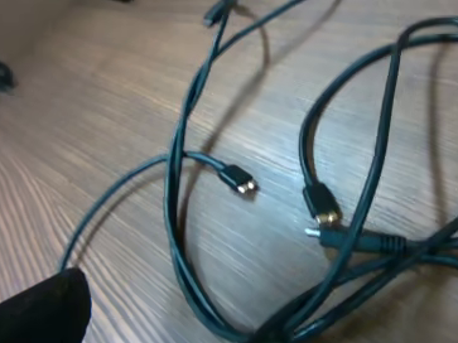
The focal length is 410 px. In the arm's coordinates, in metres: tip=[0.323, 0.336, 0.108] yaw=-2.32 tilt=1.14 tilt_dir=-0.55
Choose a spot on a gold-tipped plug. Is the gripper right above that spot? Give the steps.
Gold-tipped plug: pixel (323, 217)
Where the gripper would land: below the picture
Error right in the picture ≈ -0.027 m
Error up in the picture ≈ 0.081 m
Picture right, in the arm's axes = (cos(yaw), sin(yaw)) = (cos(-2.32), sin(-2.32)) = (-0.681, -0.732)
Picture up, in the arm's axes = (-sin(yaw), cos(yaw)) = (0.732, -0.681)
Move = error right × picture right + error up × picture up = -0.027 × (-0.681, -0.732) + 0.081 × (0.732, -0.681) = (0.078, -0.035) m
Goal = tip + move = (0.323, 0.336) + (0.078, -0.035) = (0.401, 0.301) m
Distance to move = √(0.078² + (-0.035)²) = 0.085 m
Lined up (within 0.02 m)? 0.085 ≥ 0.02, so no
